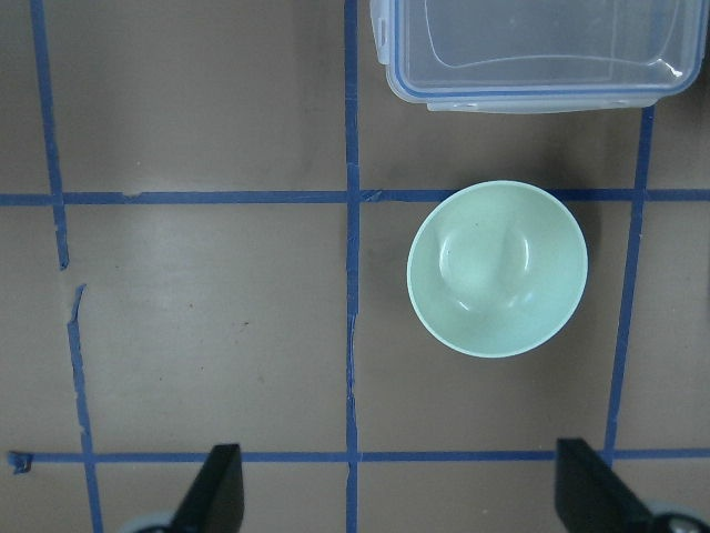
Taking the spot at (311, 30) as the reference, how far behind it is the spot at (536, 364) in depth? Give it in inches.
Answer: Roughly 2.5 in.
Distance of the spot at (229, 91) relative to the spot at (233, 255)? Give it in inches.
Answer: Roughly 5.2 in.
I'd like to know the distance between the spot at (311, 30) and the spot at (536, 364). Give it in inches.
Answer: Roughly 13.3 in.
